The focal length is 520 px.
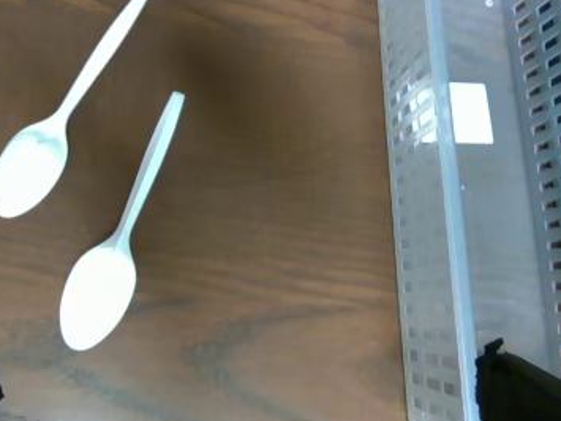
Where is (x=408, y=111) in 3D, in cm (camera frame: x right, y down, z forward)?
(7.8, -6.1, 32.5)

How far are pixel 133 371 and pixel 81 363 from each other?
0.030 meters

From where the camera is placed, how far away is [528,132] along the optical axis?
0.379 meters

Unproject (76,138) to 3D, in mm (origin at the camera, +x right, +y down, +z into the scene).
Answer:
(-127, -45, 307)

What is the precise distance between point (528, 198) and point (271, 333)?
207 millimetres

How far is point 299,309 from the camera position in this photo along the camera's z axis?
12.65 inches

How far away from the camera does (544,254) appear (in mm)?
363

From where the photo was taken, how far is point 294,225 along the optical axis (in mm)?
331

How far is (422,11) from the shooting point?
11.86 inches

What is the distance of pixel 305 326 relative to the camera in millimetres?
320

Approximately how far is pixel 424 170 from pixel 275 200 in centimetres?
9.2

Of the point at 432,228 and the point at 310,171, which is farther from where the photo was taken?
the point at 310,171

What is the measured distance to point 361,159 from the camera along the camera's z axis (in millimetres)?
352

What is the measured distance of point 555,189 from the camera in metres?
0.357

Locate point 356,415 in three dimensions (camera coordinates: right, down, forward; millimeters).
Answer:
(45, 124, 318)

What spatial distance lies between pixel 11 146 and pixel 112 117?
6.3 cm

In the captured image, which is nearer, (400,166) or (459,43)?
(400,166)

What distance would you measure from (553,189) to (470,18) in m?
0.140

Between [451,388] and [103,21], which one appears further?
[103,21]

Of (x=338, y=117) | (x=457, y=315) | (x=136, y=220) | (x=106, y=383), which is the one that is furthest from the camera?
(x=338, y=117)

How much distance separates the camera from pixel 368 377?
1.063 ft

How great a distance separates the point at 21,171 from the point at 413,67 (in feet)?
0.798

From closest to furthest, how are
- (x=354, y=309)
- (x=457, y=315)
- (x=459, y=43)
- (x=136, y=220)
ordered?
(x=457, y=315) < (x=136, y=220) < (x=354, y=309) < (x=459, y=43)
